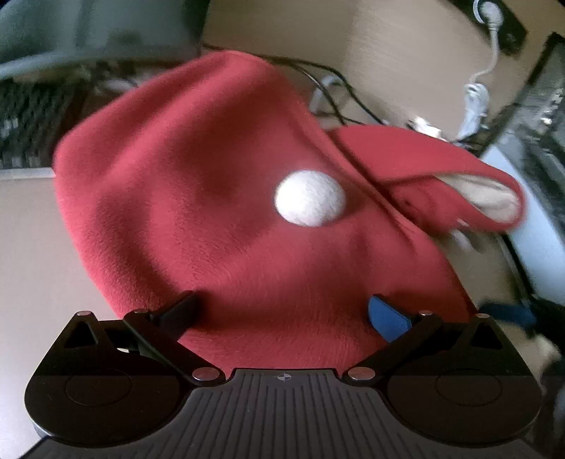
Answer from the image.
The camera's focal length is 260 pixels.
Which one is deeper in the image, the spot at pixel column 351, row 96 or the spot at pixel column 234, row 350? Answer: The spot at pixel column 351, row 96 is further away.
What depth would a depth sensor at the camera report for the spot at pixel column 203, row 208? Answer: I'd estimate 156 mm.
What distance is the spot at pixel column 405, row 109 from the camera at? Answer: 404 mm.
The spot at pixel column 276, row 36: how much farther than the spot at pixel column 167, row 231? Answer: Just about 152 mm.
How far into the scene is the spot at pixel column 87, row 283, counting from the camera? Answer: Its depth is about 157 mm.
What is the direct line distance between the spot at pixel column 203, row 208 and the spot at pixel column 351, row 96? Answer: About 342 mm.
